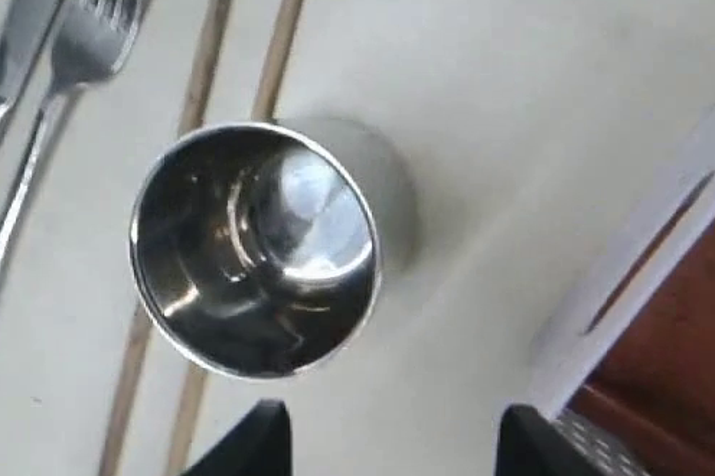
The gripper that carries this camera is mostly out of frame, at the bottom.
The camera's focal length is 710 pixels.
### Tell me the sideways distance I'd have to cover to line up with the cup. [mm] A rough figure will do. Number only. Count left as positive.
+43

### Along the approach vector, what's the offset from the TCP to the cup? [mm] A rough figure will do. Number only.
144

